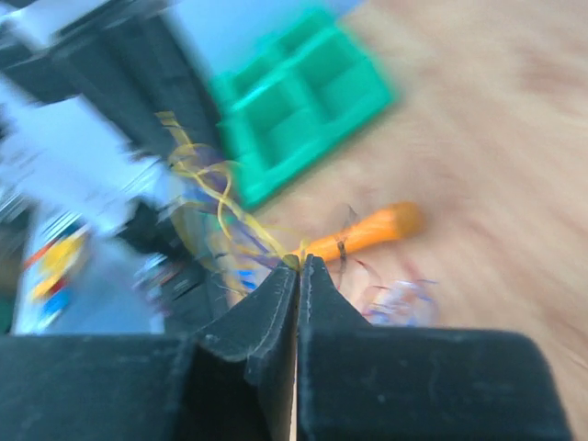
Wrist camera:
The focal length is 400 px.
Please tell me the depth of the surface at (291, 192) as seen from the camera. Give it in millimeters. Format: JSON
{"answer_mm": 674}

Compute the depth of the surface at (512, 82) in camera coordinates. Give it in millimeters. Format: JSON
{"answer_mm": 524}

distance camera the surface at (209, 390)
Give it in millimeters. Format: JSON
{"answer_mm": 45}

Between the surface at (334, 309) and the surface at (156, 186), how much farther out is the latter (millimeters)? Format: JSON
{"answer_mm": 832}

